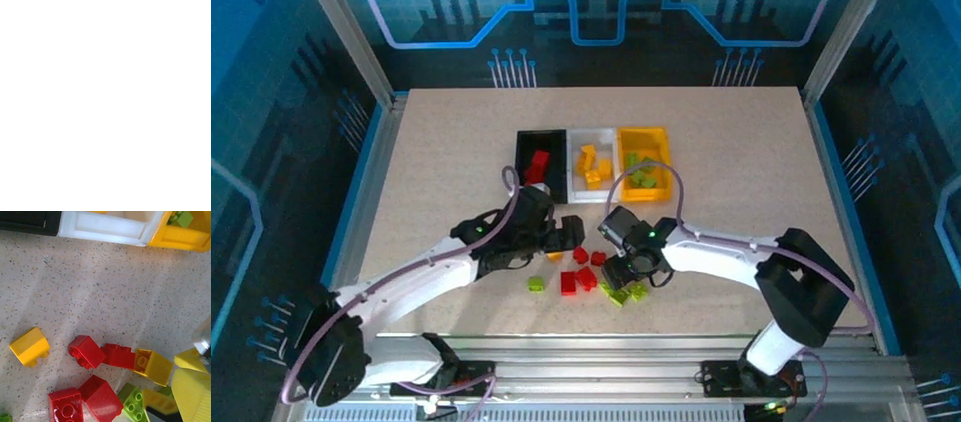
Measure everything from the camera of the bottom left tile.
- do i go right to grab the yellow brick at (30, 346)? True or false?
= False.
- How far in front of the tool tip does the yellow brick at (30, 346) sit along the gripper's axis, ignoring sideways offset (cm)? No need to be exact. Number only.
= 7
